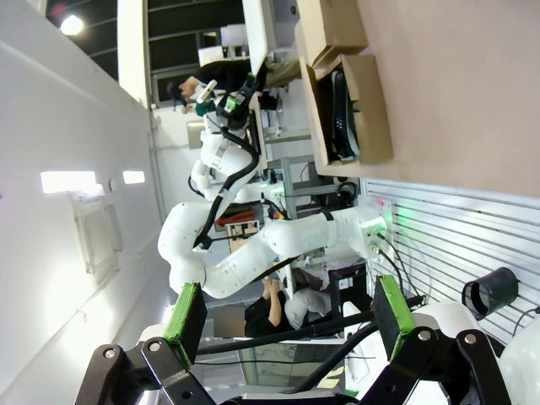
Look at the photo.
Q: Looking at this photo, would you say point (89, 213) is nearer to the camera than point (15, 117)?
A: no
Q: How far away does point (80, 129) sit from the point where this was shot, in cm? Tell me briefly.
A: Approximately 287 cm.
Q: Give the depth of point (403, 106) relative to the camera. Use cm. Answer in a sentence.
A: It's 56 cm away.
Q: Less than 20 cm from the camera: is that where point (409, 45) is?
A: no
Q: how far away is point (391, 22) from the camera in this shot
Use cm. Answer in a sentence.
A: It's about 51 cm away.
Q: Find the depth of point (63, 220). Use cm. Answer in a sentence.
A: The camera is 233 cm from point (63, 220).
